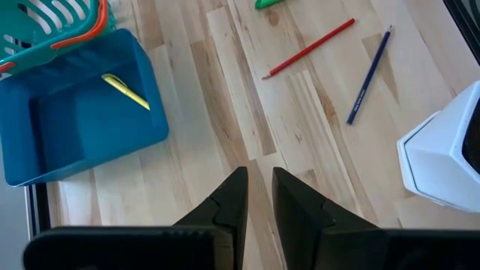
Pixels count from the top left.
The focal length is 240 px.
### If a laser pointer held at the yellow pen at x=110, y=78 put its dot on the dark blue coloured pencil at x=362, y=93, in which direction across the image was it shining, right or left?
right

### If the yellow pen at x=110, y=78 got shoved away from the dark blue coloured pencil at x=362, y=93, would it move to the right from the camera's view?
no

